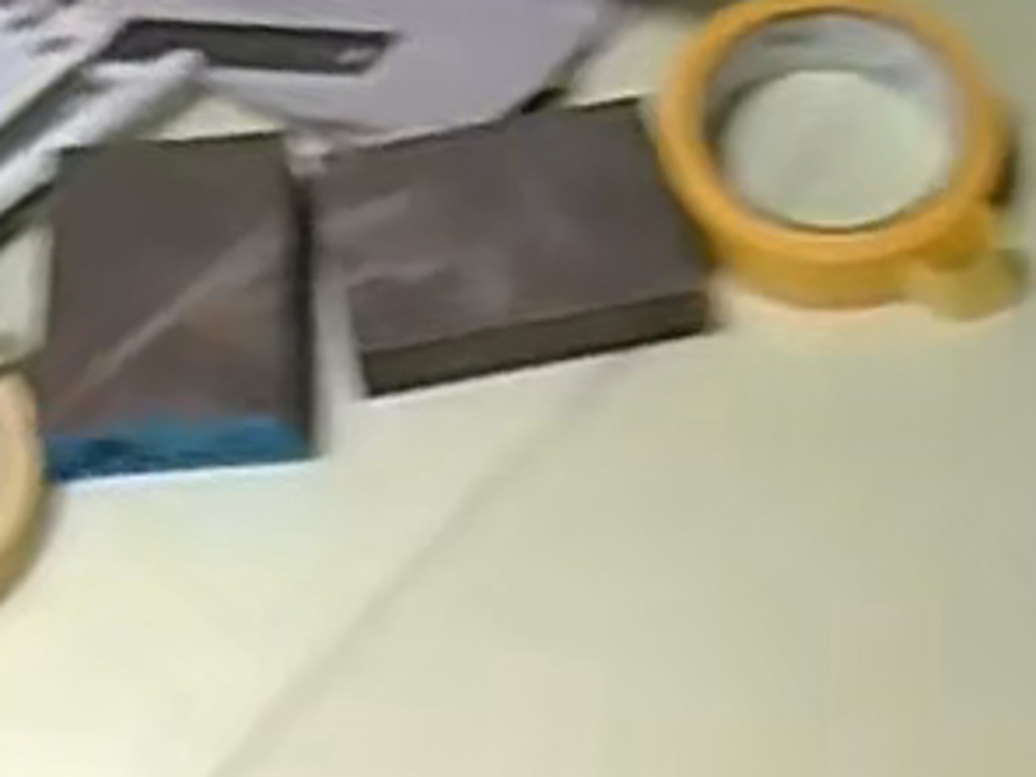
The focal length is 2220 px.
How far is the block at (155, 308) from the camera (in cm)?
61.5
